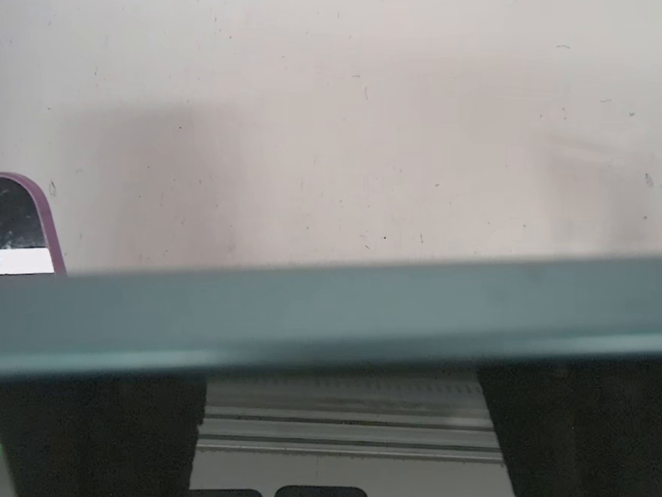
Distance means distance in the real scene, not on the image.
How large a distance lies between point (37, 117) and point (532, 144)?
34.0cm

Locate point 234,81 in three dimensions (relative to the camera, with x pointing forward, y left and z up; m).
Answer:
(0.355, 0.066, 0.109)

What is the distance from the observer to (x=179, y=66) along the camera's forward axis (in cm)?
35.5

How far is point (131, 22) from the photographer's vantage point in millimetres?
364

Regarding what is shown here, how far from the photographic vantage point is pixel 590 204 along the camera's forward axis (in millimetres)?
347

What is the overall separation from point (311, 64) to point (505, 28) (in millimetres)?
159

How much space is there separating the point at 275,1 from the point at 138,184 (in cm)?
17.1

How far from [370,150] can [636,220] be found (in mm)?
189

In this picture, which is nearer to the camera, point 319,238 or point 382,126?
point 319,238

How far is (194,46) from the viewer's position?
1.188 feet

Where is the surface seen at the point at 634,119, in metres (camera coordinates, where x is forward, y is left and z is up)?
(0.376, -0.230, 0.092)

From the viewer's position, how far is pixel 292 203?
0.33 m

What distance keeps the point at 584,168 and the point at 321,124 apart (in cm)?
18.9

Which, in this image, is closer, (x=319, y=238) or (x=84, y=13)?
(x=319, y=238)

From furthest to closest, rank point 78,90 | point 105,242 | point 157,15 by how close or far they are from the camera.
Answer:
point 157,15
point 78,90
point 105,242

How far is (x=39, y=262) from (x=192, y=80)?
0.22 meters

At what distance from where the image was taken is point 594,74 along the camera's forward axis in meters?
0.39

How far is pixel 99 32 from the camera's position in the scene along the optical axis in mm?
358

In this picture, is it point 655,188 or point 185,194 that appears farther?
point 655,188

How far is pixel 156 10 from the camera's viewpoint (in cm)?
36.9

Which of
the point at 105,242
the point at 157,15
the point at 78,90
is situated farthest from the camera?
the point at 157,15

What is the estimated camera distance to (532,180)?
0.35m

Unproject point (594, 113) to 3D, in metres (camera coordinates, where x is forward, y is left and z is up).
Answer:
(0.375, -0.199, 0.095)
